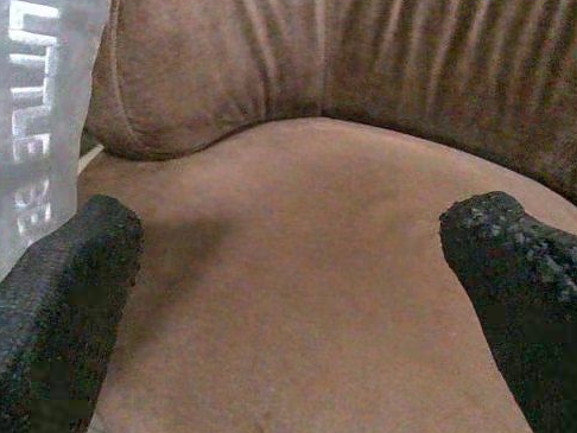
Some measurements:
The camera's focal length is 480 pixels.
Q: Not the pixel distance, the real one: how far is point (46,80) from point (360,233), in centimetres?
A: A string stretched from point (46,80) to point (360,233) would measure 33.5 centimetres.
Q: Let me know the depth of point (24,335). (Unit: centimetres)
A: The distance between the lens and point (24,335) is 6.0 centimetres.
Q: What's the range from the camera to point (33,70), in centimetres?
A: Point (33,70) sits 25.1 centimetres from the camera.
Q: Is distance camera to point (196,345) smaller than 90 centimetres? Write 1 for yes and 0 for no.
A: 1
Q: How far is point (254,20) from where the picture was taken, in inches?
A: In this image, the depth of point (254,20) is roughly 21.4 inches.
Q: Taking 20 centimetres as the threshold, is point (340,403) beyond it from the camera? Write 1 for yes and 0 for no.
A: 1
